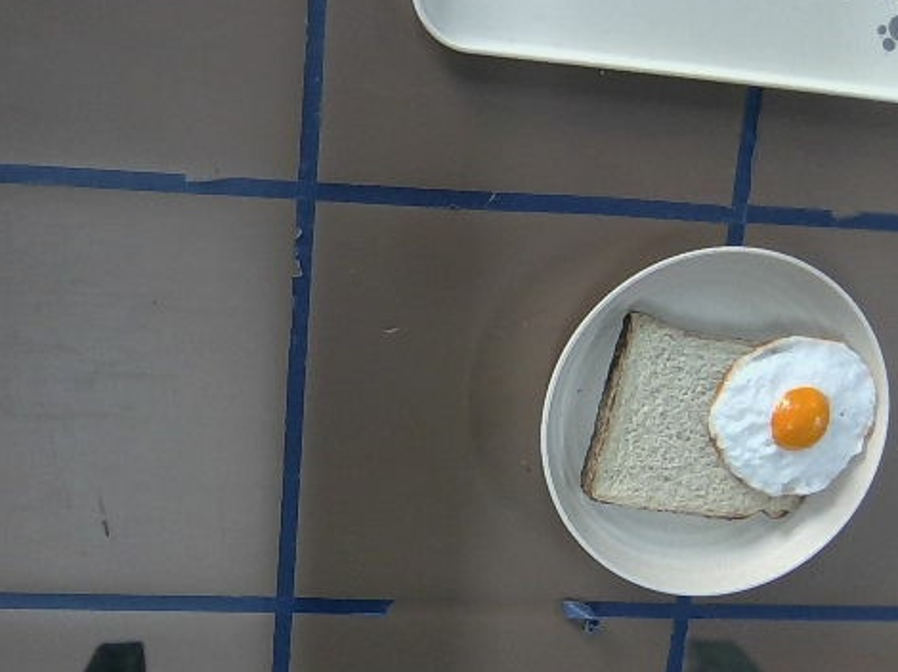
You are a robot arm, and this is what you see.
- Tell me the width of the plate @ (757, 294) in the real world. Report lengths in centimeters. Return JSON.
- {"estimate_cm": 19.8}
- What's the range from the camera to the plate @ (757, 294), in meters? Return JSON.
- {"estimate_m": 0.492}
